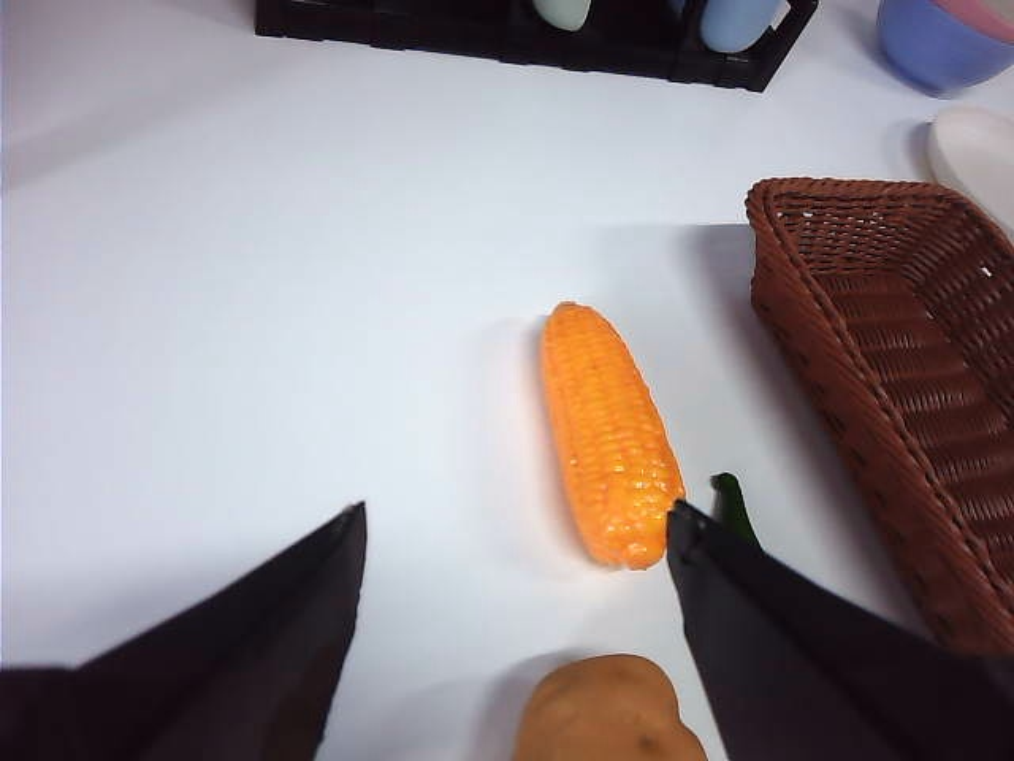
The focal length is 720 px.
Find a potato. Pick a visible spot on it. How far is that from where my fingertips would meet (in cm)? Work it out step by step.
Where the fingertips would meet: at (518, 527), depth: about 13.3 cm
Potato: at (610, 715), depth: about 23.3 cm
Ahead = object depth - fingertip depth = 23.3 - 13.3 = 10.0 cm
Right of the fingertips: about 3.0 cm
Down from the fingertips: about 8.1 cm
Distance = sqrt(ahead^2 + right^2 + down^2) = sqrt(10.0^2 + 3.0^2 + 8.1^2) = 13.2 cm
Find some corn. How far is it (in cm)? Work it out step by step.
Location: (610, 430)
Opposite edges: (551, 448), (662, 421)
Span in pixels = sqrt((662 - 551)^2 + (448 - 421)^2) = 114 px
Actual span: about 5.1 cm
Depth = focal length * actual span / span in pixels = 720 * 5.1 / 114 = 32.2 cm
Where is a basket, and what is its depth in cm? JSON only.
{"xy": [905, 367], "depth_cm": 43.0}
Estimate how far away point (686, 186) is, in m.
0.498
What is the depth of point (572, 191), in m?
0.459
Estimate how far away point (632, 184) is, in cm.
48.1
